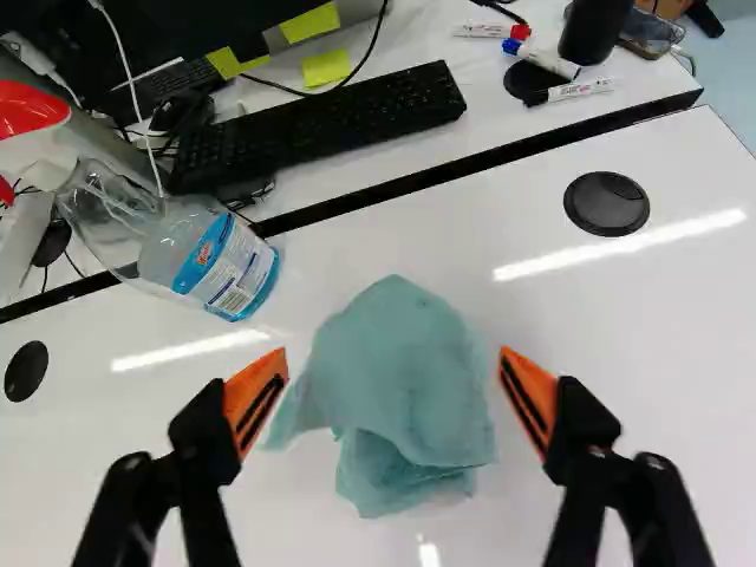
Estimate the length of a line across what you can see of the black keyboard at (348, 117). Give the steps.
True span ≈ 43.0 cm
Endpoints: (174, 168), (456, 86)
Span in pixels = √((456 - 174)² + (168 - 86)²) = 294 px
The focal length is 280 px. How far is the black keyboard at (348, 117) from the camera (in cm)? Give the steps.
Depth = focal length · true span / span in pixels = 280 · 43.0 / 294 = 41.0 cm
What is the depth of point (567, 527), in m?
0.08
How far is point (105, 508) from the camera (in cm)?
8.6
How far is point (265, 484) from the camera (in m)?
0.29
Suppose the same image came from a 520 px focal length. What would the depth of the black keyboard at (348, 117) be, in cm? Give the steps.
Depth = focal length · true span / span in pixels = 520 · 43.0 / 294 = 76.1 cm
